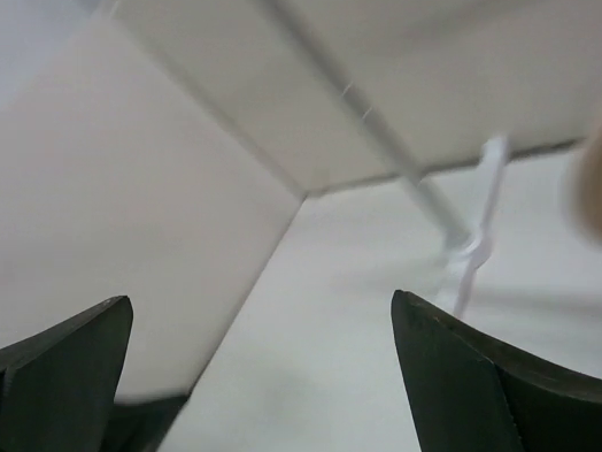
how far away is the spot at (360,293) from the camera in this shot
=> 71.8 cm
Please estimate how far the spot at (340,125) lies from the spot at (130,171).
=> 40.9 cm
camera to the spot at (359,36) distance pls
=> 65.5 cm
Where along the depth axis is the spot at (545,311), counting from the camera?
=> 48.7 cm
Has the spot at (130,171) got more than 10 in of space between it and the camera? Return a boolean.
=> true
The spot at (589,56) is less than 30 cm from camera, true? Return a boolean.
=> false
